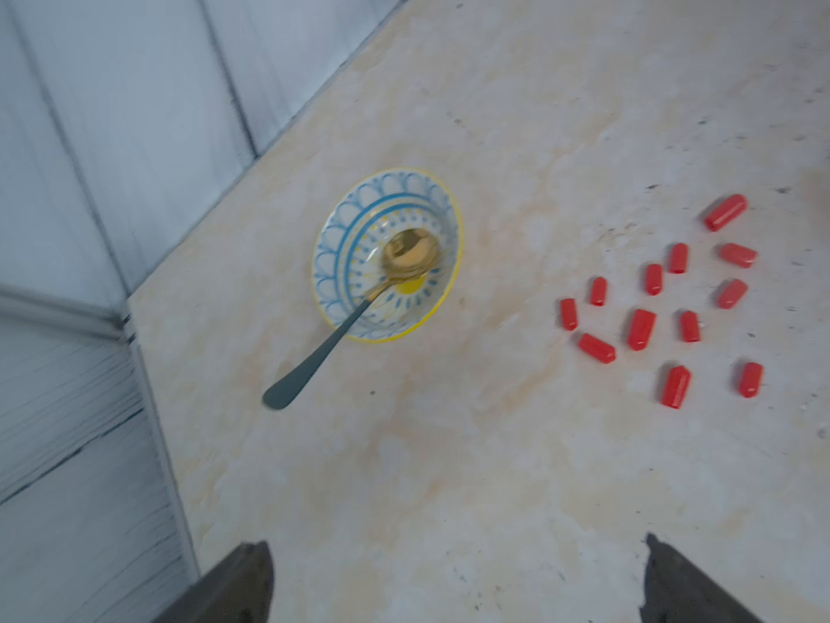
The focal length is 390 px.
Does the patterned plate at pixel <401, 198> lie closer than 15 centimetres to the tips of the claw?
No
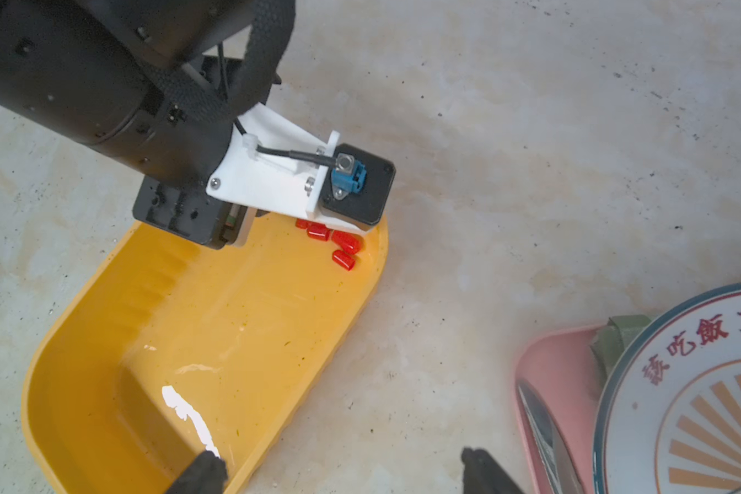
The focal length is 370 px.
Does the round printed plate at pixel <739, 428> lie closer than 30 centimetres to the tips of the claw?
Yes
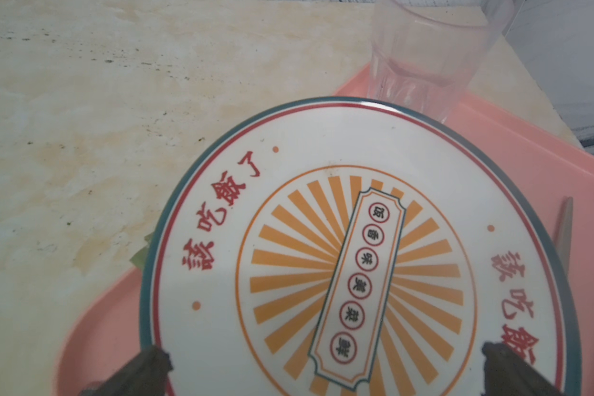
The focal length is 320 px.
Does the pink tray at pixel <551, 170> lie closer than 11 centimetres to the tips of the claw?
No
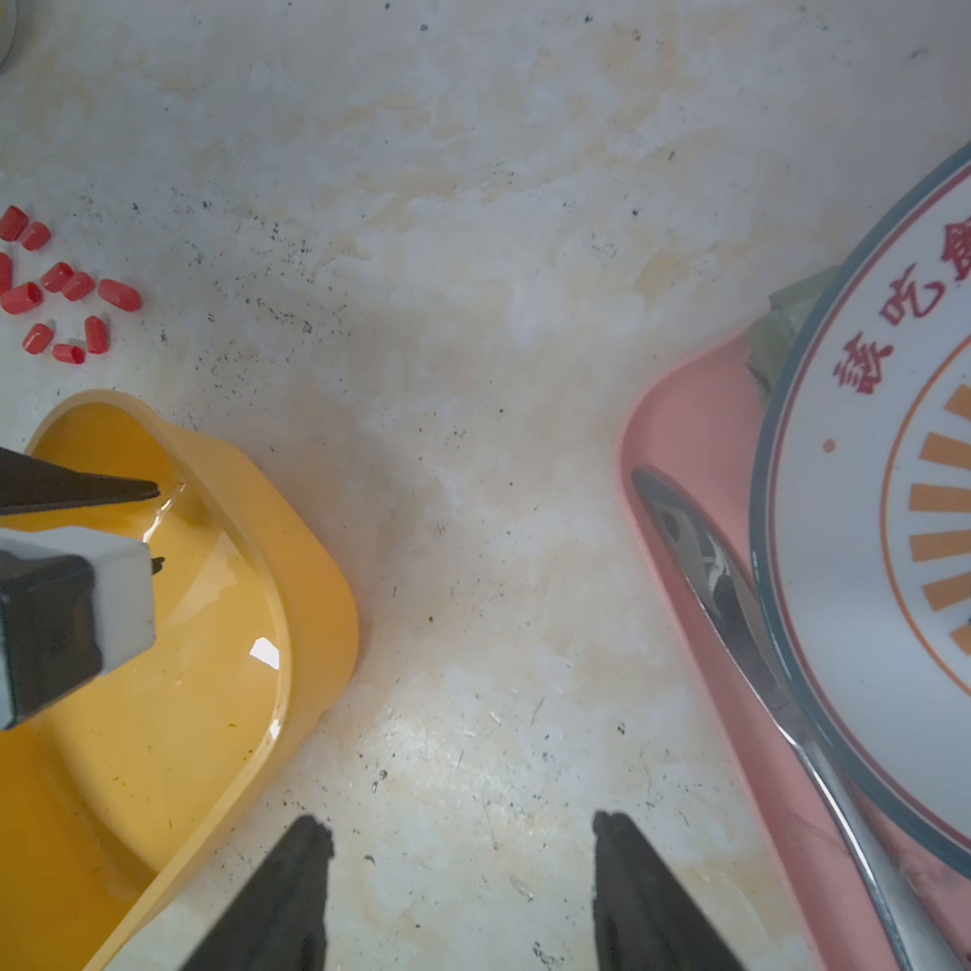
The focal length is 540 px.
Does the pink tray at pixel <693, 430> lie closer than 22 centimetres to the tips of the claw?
Yes
